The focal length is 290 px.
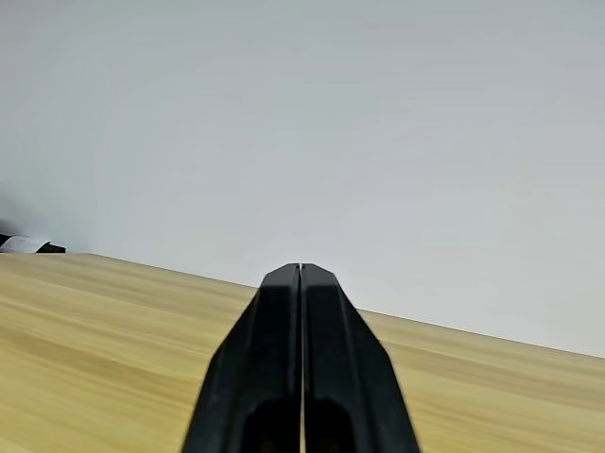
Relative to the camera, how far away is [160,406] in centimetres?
26.1

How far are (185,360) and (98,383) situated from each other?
9.1 centimetres

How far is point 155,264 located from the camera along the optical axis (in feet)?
2.700

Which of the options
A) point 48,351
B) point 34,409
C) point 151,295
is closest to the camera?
point 34,409

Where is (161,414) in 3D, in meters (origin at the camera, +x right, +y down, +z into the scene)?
(-0.124, 0.150, 0.251)

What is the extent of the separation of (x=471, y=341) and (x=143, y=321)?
60.0cm

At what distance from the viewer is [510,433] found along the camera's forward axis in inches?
11.59

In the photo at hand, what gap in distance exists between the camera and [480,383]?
399 mm

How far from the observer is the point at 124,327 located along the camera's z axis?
1.367 ft

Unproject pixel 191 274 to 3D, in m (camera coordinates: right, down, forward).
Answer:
(-0.317, 0.087, 0.814)

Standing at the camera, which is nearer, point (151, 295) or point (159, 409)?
point (159, 409)

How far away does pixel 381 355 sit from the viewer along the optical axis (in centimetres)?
6.5

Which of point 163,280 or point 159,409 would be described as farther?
point 163,280

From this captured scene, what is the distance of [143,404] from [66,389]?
7.4 cm

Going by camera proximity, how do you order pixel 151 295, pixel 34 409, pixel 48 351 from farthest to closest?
pixel 151 295 → pixel 48 351 → pixel 34 409

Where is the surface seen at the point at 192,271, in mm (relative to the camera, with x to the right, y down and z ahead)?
(-312, 78, 808)

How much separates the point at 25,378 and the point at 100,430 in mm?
116

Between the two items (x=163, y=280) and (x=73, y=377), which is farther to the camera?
(x=163, y=280)

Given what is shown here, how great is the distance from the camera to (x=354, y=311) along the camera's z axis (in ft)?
0.234

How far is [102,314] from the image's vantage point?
44.8 cm

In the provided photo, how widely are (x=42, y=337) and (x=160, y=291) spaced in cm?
26.7

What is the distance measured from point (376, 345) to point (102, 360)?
1.208ft

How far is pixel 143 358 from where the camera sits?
1.113 feet
